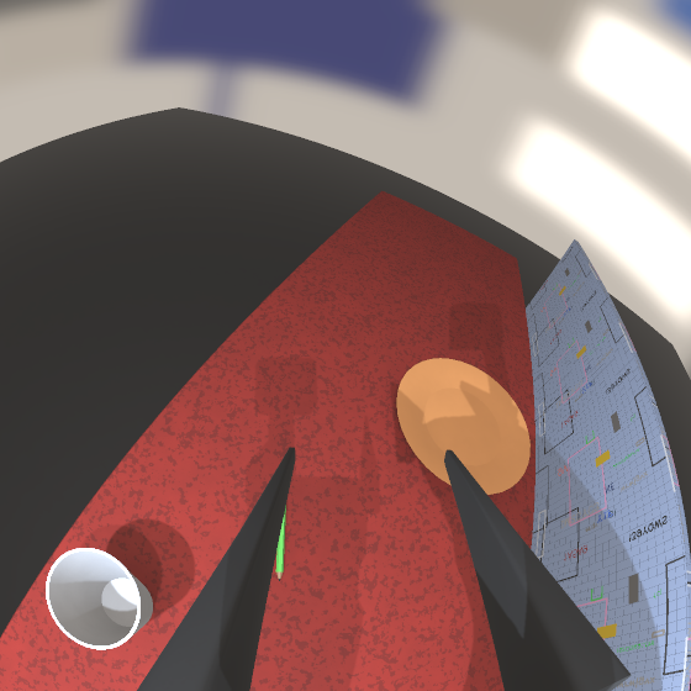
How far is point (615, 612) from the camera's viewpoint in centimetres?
29.3

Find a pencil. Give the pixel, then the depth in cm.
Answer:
(280, 549), 33.4 cm

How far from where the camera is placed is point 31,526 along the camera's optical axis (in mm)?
702

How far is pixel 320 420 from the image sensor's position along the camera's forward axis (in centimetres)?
47.6

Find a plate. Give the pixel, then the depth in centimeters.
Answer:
(463,422), 54.2 centimeters

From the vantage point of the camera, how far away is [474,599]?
34.4 cm

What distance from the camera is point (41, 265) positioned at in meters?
1.429

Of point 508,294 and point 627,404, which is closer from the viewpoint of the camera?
point 627,404

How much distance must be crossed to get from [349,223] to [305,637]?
0.909 metres

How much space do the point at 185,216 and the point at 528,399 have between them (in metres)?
2.304

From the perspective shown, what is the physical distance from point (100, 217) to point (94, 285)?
0.777 metres

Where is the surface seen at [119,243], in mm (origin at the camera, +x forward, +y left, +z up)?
(1736, 1369, 615)

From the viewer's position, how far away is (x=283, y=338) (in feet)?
1.838

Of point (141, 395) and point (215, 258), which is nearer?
point (141, 395)

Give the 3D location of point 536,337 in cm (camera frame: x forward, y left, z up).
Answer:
(108.0, -65.8, 2.8)

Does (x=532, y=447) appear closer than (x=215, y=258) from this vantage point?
Yes

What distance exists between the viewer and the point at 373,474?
1.446 ft

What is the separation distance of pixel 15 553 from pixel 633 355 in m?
1.795

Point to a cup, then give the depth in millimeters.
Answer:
(96,599), 220 millimeters

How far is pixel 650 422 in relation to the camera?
0.434 m
